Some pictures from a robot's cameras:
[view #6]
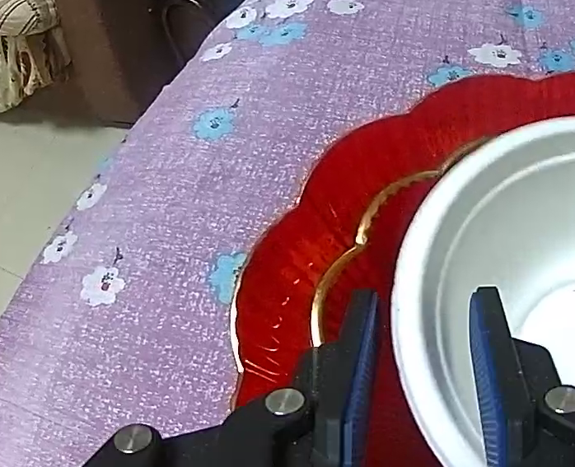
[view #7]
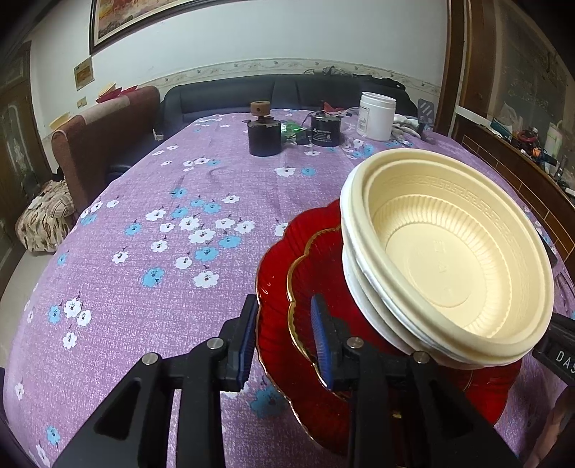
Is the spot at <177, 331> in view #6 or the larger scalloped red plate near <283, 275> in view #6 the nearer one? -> the larger scalloped red plate near <283, 275> in view #6
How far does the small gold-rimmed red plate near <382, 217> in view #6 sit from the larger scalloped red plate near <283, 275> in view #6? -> roughly 4.0 centimeters
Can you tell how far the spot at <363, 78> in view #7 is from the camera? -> roughly 118.7 centimeters
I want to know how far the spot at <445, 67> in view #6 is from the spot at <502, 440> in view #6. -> roughly 21.2 centimeters
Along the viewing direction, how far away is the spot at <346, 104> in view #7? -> roughly 121.0 centimeters
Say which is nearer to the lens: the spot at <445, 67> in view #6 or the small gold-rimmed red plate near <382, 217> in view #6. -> the small gold-rimmed red plate near <382, 217> in view #6
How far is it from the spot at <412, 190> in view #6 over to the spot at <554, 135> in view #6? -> roughly 5.0 centimeters
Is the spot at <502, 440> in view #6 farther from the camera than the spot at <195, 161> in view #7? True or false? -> false
